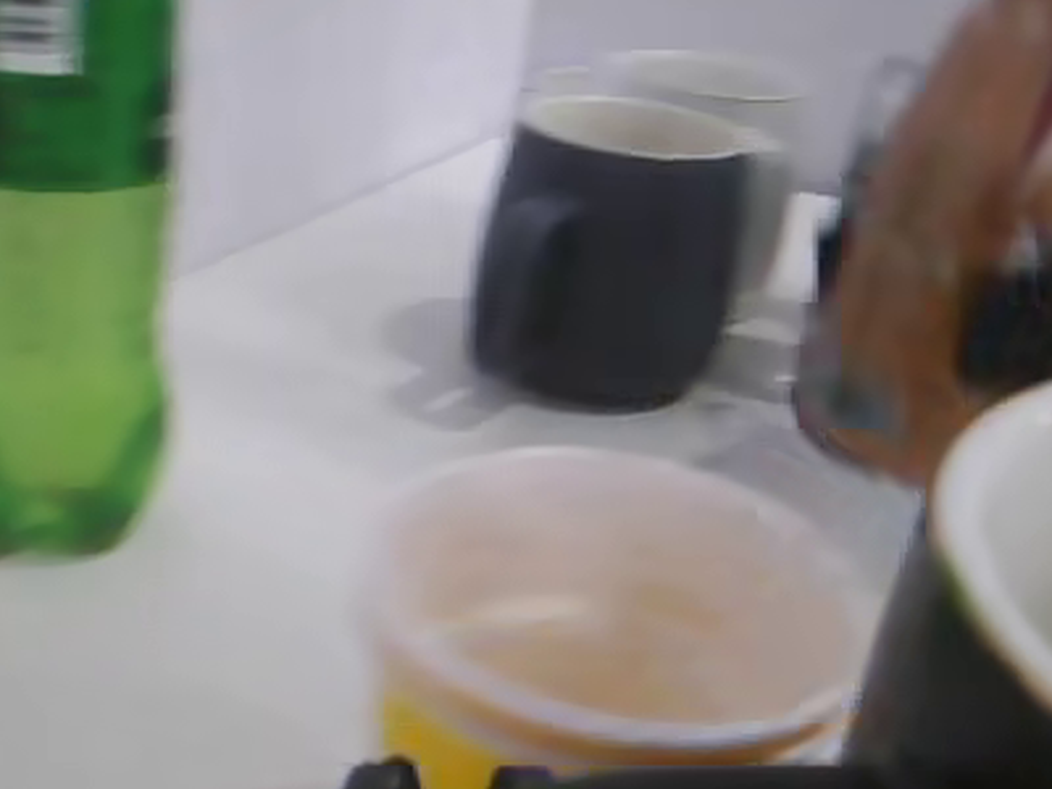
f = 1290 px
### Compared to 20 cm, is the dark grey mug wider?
no

